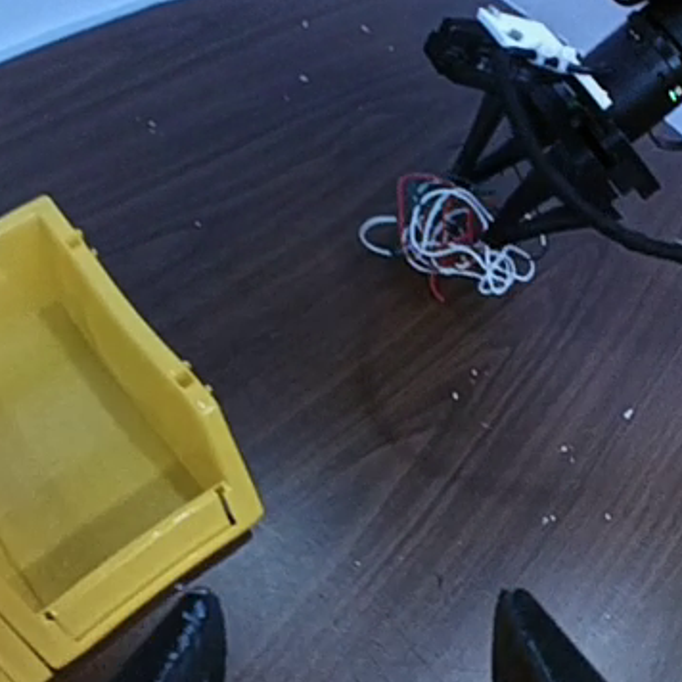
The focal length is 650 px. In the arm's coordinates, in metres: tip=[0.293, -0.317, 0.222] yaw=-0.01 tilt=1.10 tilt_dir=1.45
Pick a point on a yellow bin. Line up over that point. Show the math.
Yellow bin: at (69, 454)
Where the gripper would land: (252, 679)
Gap right in the picture: about -0.102 m
Gap up in the picture: about 0.098 m
Picture right, in the arm's axes = (cos(yaw), sin(yaw)) = (cos(-0.01), sin(-0.01)) = (1.000, -0.010)
Picture up, in the arm's axes = (-sin(yaw), cos(yaw)) = (0.010, 1.000)
Move = gap right * picture right + gap up * picture up = -0.102 * (1.000, -0.010) + 0.098 * (0.010, 1.000) = (-0.101, 0.099) m
Target = tip + move = (0.293, -0.317) + (-0.101, 0.099) = (0.192, -0.218) m
Distance to move = sqrt((-0.101)^2 + 0.099^2) = 0.141 m
Lined up to begin with (within 0.02 m)? 0.141 >= 0.02, so no
